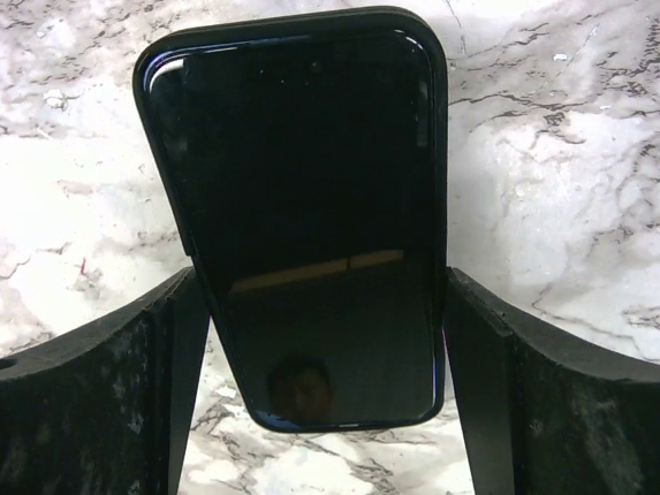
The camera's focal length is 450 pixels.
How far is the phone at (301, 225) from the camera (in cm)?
13.0
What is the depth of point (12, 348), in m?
0.206
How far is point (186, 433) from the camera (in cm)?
12.2
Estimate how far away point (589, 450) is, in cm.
6.1
